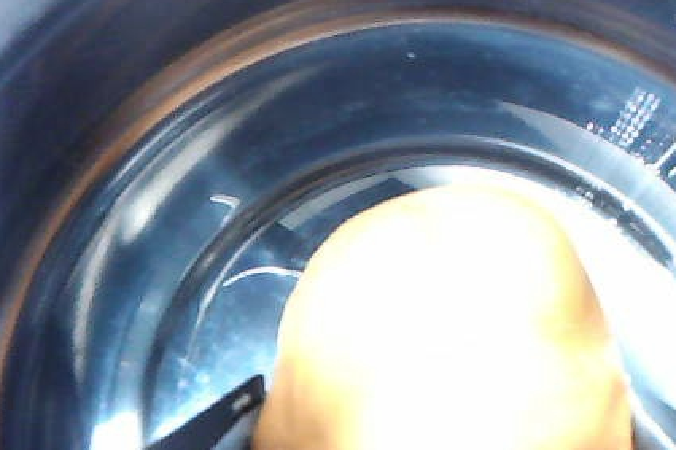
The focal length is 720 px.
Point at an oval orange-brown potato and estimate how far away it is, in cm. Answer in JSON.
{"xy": [439, 399], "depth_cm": 9.1}
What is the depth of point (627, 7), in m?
0.123
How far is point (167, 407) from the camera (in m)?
0.166
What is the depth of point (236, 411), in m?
0.112
